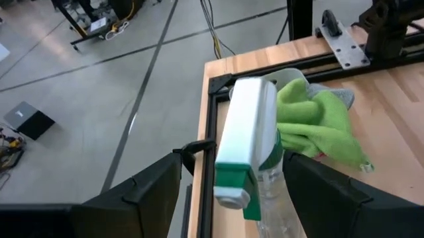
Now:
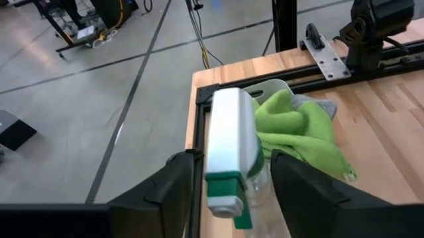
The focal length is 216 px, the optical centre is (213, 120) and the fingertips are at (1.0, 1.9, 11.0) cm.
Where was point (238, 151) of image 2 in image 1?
[251, 142]
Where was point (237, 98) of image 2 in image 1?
[258, 87]
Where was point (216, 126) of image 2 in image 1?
[232, 116]
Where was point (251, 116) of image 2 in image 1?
[272, 105]
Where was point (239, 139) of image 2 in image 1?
[255, 130]
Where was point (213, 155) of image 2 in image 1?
[226, 145]
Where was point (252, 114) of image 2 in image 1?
[273, 103]
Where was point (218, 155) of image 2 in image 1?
[230, 146]
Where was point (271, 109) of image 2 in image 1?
[285, 98]
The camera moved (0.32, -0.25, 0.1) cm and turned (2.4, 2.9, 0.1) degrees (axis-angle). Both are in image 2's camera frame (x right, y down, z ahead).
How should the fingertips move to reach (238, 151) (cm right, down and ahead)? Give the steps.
In image 1: (251, 142)
Lens distortion: small
With the camera's turn undone = (251, 142) rotated by (-2.4, -2.9, -0.1) degrees = (240, 151)
Disparity in x = 240 - 238 = 2 px, too small to triangulate
Estimated depth ≈ 9.8 cm
Right of the camera = (x - centre x) * depth / focal length = (238 - 213) * 9.8 / 216 = 1.1 cm
Down from the camera = (y - centre y) * depth / focal length = (151 - 120) * 9.8 / 216 = 1.4 cm
Offset = (right, down, depth) - fingertips = (1.1, 1.4, 9.8) - (1.0, 1.9, 11.0) = (0.1, -0.5, -1.2) cm
If I closed now, would that point be between the fingertips? yes
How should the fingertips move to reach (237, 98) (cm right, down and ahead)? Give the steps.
In image 1: (258, 87)
Lens distortion: small
With the camera's turn undone = (258, 87) rotated by (-2.4, -2.9, -0.1) degrees = (246, 96)
Disparity in x = 246 - 237 = 9 px, too small to triangulate
Estimated depth ≈ 12.1 cm
Right of the camera = (x - centre x) * depth / focal length = (237 - 213) * 12.1 / 216 = 1.3 cm
Down from the camera = (y - centre y) * depth / focal length = (98 - 120) * 12.1 / 216 = -1.2 cm
Offset = (right, down, depth) - fingertips = (1.3, -1.2, 12.1) - (1.0, 1.9, 11.0) = (0.3, -3.1, 1.1) cm
If I closed now, would that point be between the fingertips? no
